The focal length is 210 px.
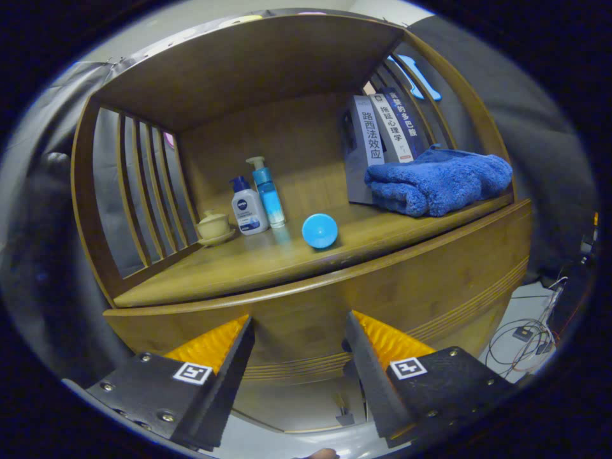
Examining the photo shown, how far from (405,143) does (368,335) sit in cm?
37.6

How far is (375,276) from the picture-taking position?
0.144 m

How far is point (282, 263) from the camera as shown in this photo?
0.175 m

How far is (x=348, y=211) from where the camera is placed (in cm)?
37.2

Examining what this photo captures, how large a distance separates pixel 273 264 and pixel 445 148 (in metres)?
0.348

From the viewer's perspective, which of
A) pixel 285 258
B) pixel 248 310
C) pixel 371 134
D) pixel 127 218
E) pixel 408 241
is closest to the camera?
pixel 248 310

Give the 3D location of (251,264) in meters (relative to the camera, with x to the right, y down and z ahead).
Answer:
(-0.053, 0.039, 0.194)

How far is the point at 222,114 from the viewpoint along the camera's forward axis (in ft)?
1.473

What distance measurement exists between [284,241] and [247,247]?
0.228 feet

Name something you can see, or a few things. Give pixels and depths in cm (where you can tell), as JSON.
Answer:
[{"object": "glossy blue ball", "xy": [320, 231], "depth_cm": 17.9}, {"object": "smooth counter", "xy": [244, 264]}, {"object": "plush folded towel", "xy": [438, 180], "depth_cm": 17.2}]

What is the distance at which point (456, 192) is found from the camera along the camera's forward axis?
0.167m

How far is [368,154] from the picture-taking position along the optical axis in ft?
1.120

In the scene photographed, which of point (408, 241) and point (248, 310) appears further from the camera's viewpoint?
point (408, 241)

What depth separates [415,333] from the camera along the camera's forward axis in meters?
0.156

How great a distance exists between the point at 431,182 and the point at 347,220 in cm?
13.7

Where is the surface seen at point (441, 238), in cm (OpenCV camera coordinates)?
(11.9, 0.8, 15.6)

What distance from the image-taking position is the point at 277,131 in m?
0.481

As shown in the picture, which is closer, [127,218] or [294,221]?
[127,218]
